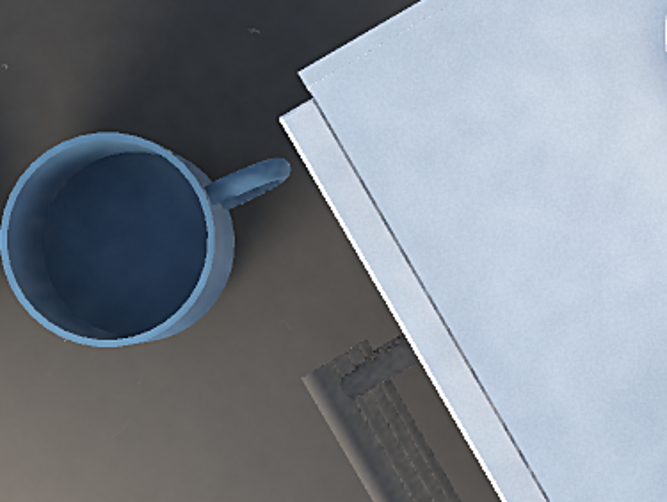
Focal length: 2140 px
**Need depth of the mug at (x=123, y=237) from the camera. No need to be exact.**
1002 mm.

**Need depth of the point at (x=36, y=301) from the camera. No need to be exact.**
939 mm.

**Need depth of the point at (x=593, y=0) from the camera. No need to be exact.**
607 mm.

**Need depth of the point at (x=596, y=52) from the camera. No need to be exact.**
606 mm.

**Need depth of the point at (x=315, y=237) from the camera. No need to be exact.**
1002 mm.

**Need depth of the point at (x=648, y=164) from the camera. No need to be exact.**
605 mm.

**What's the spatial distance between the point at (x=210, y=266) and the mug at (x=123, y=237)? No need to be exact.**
96 mm.

